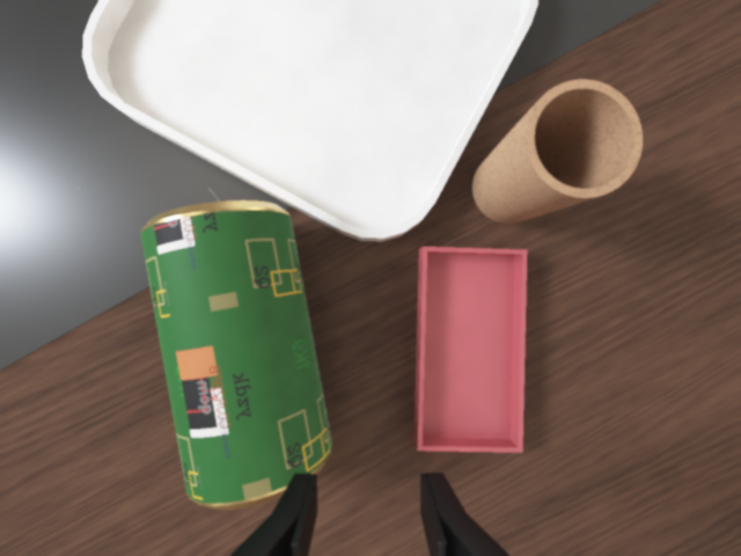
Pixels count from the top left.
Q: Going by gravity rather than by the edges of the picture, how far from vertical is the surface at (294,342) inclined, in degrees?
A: about 31 degrees
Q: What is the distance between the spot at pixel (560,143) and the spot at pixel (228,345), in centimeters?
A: about 17.7 centimetres
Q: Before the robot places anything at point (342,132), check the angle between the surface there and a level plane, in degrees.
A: about 0 degrees
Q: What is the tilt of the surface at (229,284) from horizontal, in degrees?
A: about 16 degrees
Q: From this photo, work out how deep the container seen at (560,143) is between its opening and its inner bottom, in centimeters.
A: about 7.1 centimetres
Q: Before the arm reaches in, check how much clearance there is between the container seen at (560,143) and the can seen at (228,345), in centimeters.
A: about 9.9 centimetres
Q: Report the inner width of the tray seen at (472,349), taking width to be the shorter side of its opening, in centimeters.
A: about 5.1 centimetres
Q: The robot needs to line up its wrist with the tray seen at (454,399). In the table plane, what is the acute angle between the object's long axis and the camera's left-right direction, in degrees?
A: about 88 degrees
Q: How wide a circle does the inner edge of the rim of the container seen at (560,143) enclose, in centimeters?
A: about 3.8 centimetres
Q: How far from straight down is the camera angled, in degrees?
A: about 2 degrees
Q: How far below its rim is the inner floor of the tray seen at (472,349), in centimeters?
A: about 1.1 centimetres
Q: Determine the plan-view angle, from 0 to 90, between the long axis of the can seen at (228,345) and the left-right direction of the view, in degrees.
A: about 80 degrees
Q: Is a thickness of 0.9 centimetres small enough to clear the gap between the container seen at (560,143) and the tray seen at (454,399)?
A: yes
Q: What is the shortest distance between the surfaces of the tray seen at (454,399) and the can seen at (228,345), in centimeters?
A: about 4.7 centimetres
